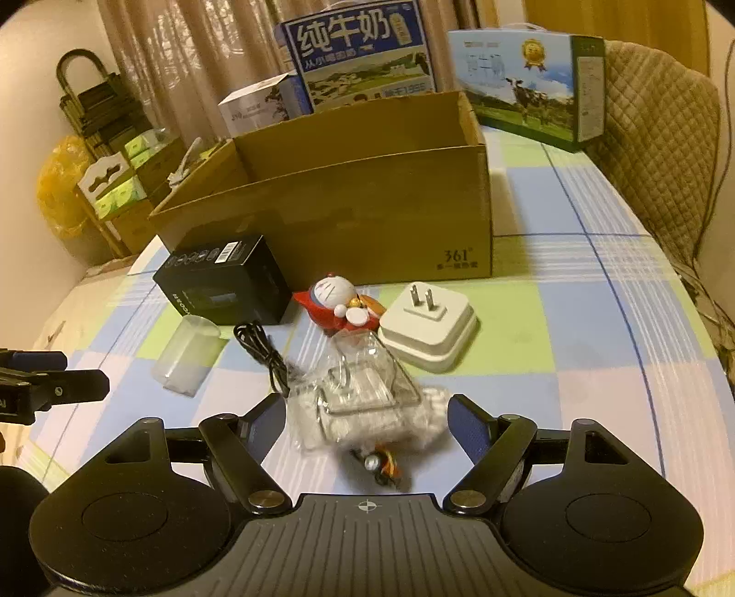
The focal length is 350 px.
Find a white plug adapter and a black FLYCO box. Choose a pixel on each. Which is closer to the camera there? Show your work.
White plug adapter: at (429, 321), depth ≈ 24.6 cm
Black FLYCO box: at (225, 285), depth ≈ 29.5 cm
Comparison: 24.6 < 29.5
Closer: white plug adapter
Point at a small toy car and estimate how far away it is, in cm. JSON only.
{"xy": [381, 464], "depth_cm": 18.0}
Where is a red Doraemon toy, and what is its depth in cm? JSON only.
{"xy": [340, 305], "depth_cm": 26.2}
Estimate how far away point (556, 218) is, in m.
0.34
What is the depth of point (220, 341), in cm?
32.8
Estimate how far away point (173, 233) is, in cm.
31.4
